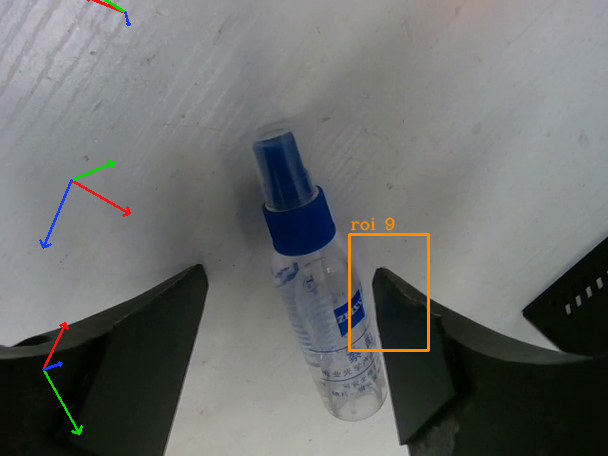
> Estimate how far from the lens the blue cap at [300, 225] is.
123 mm.
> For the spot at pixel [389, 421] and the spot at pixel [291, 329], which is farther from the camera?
The spot at pixel [389, 421].
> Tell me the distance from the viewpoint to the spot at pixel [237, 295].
158 mm.
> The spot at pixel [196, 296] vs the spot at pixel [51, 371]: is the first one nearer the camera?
Nope.
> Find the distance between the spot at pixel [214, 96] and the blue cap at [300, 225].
51 mm.
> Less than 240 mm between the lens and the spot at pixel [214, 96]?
Yep.
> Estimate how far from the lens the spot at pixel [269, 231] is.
133 mm.
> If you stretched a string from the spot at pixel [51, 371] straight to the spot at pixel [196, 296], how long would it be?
79 mm.
